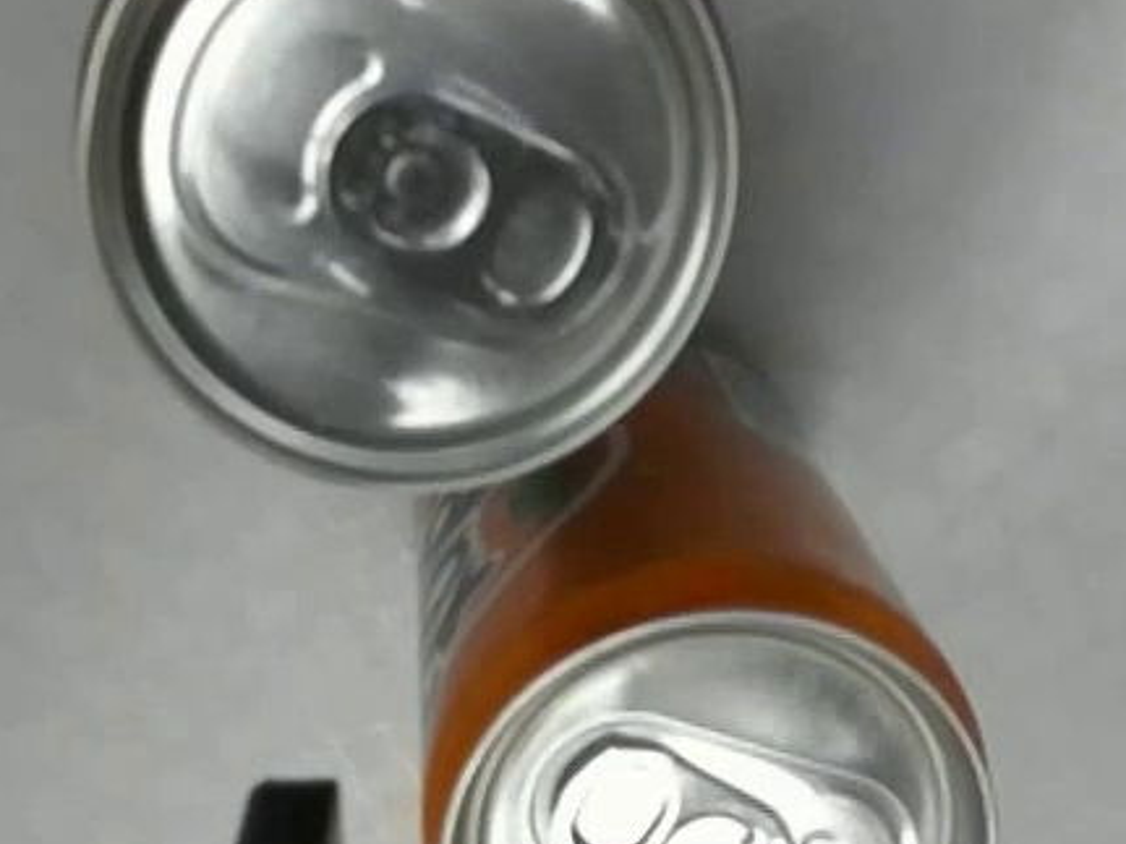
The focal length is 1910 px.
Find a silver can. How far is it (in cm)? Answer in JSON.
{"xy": [406, 113], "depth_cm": 15.4}
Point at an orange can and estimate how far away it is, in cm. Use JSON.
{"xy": [706, 779], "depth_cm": 18.1}
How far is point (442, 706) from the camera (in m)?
0.192
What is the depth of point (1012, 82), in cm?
25.6
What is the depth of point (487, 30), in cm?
15.2
